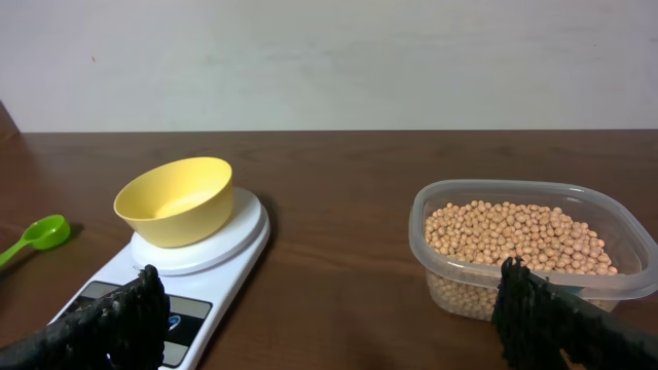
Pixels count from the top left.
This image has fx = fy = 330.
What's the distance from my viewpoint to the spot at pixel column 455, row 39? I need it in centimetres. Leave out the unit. 49.5
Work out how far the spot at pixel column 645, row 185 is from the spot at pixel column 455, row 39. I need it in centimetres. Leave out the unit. 29.9
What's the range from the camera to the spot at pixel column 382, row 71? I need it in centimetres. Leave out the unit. 54.7
